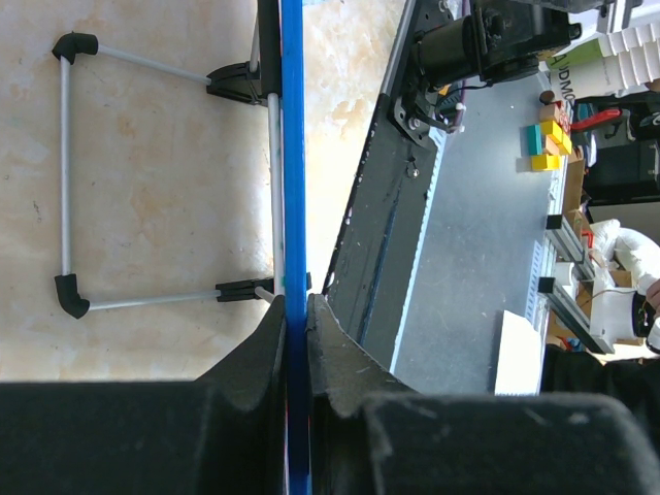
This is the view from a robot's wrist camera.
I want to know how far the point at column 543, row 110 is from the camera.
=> 0.842 m, roughly.
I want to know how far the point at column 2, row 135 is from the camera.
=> 0.216 m, roughly.
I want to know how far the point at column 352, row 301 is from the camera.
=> 0.425 m, roughly.
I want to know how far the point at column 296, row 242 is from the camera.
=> 0.124 m, roughly.
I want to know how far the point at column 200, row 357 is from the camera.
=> 0.301 m, roughly.
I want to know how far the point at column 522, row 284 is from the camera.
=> 0.753 m, roughly.
